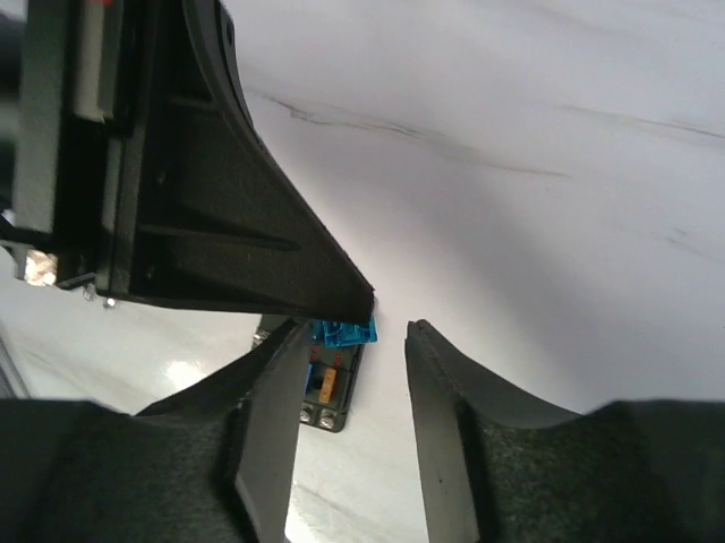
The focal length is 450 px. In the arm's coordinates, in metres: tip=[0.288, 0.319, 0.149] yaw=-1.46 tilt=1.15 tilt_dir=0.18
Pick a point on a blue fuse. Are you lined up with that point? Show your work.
Blue fuse: pixel (341, 334)
Going straight down, the gripper lands at: (391, 358)
Offset right in the picture: about -0.024 m
Offset up in the picture: about 0.012 m
Picture right, in the arm's axes = (cos(yaw), sin(yaw)) = (cos(-1.46), sin(-1.46)) = (0.111, -0.994)
Picture up, in the arm's axes = (-sin(yaw), cos(yaw)) = (0.994, 0.111)
Move = offset right * picture right + offset up * picture up = -0.024 * (0.111, -0.994) + 0.012 * (0.994, 0.111) = (0.009, 0.025) m
Target = tip + move = (0.288, 0.319) + (0.009, 0.025) = (0.297, 0.344) m
Length of the move = sqrt(0.009^2 + 0.025^2) = 0.027 m
Lined up (within 0.02 m)? 0.027 >= 0.02, so no
